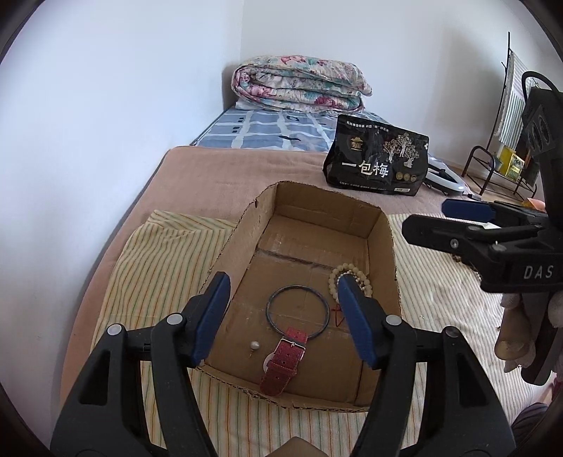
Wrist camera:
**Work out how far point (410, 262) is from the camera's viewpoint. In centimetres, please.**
About 29.3 cm

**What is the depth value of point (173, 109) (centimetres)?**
About 47.1 cm

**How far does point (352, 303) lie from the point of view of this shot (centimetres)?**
About 9.0 cm

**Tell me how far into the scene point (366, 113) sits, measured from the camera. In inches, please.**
About 52.4 in

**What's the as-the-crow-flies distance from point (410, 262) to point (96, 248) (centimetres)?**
About 49.5 cm

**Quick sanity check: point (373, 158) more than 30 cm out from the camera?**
Yes

